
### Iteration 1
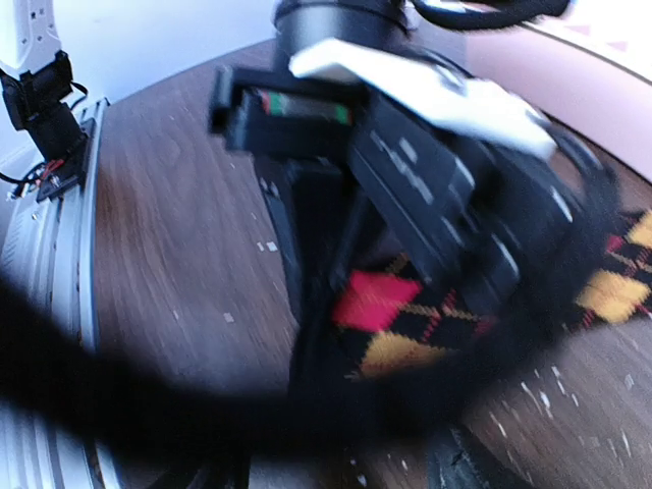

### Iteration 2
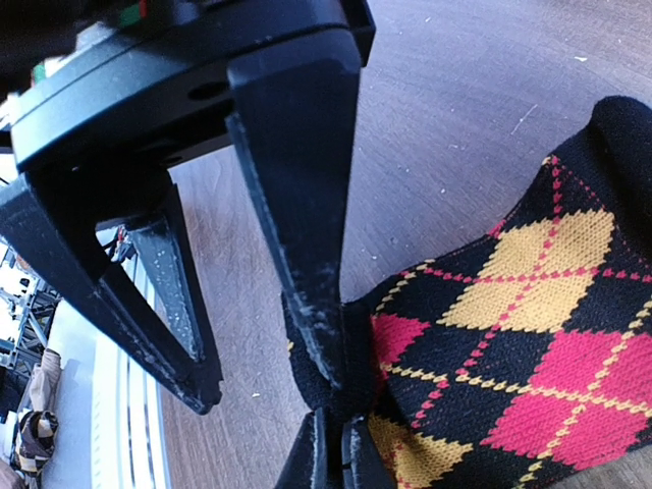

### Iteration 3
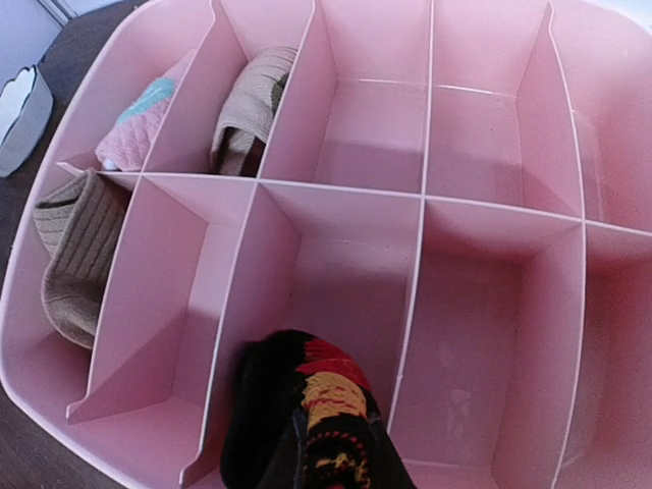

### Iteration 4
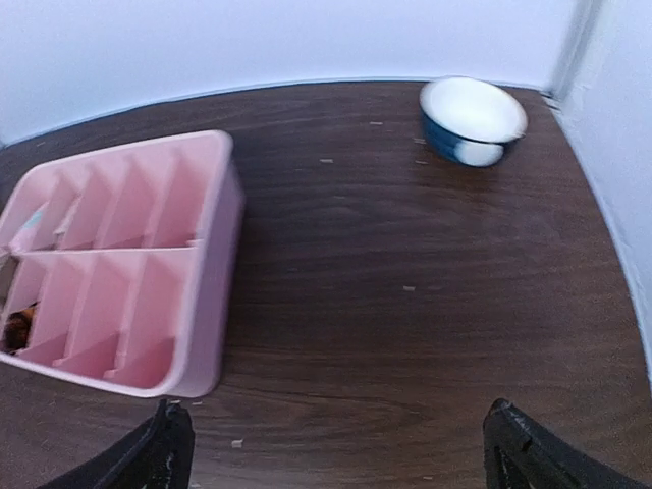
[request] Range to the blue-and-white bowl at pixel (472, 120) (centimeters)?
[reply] 36.1 cm
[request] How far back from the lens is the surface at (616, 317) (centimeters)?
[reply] 25.7 cm
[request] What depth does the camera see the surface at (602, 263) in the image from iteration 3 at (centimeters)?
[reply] 13.4 cm
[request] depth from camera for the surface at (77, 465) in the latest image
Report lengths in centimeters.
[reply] 22.4 cm
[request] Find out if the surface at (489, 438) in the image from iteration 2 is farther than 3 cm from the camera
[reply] yes
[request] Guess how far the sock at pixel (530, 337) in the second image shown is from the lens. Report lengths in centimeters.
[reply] 7.5 cm
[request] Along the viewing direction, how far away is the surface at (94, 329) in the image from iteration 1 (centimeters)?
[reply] 17.9 cm
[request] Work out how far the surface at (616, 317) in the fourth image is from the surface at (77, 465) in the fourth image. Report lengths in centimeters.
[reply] 55.2 cm
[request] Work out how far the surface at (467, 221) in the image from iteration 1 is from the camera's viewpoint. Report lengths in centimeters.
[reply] 4.7 cm
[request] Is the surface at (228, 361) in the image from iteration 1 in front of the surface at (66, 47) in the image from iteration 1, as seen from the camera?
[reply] yes
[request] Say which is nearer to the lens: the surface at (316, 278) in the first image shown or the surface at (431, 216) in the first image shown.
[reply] the surface at (431, 216) in the first image shown
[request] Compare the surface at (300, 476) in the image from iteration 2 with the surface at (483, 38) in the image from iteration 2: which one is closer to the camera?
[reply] the surface at (300, 476) in the image from iteration 2
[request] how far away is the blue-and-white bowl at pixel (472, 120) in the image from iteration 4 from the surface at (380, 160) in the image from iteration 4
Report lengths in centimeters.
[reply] 12.0 cm
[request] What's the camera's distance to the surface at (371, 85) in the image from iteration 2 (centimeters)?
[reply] 18.8 cm
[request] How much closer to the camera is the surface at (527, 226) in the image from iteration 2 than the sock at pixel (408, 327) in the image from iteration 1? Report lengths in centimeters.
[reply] 7.1 cm
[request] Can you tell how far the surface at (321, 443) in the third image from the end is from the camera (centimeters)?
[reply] 7.4 cm
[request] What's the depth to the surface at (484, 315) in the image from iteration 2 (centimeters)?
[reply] 8.6 cm
